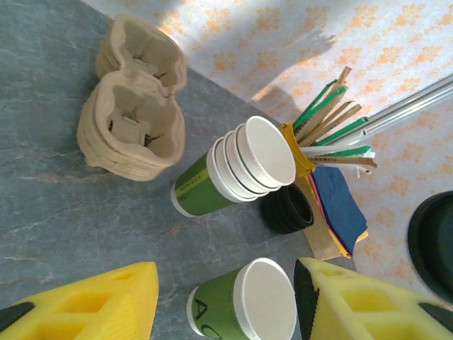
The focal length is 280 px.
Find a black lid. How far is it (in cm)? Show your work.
Location: (429, 233)
Edge pixels: (430, 197), (430, 288)
Apparent span = 288 − 197 = 91 px
True span ≈ 6.6 cm
Depth = focal length × true span / apparent span = 280 × 6.6 / 91 = 20.3 cm
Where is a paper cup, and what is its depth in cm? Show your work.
Location: (265, 151)
Edge pixels: (247, 121), (283, 185)
Apparent span = √((283 − 247)² + (185 − 121)²) = 73 px
True span ≈ 8.1 cm
Depth = focal length × true span / apparent span = 280 × 8.1 / 73 = 31.1 cm
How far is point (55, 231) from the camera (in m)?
0.279
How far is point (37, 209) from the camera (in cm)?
27.6
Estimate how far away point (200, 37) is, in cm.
54.5
